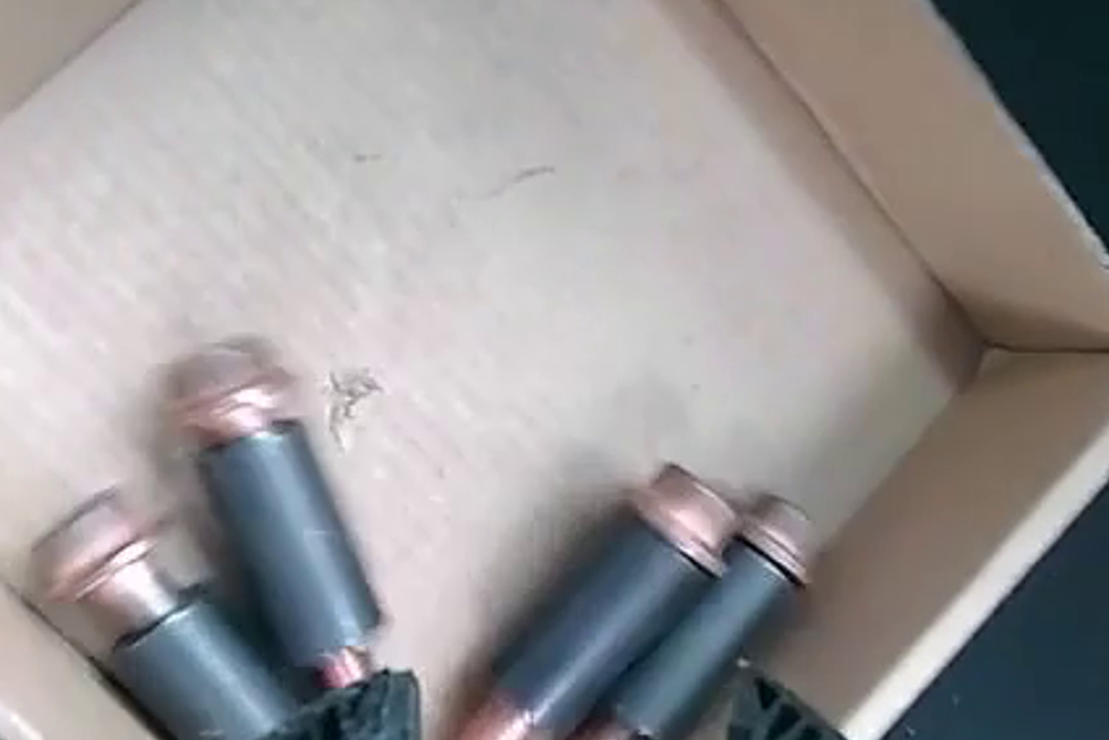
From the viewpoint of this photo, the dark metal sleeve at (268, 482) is 0.18 m away.
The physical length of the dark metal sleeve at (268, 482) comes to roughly 0.03 m.
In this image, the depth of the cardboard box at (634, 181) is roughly 0.20 m.
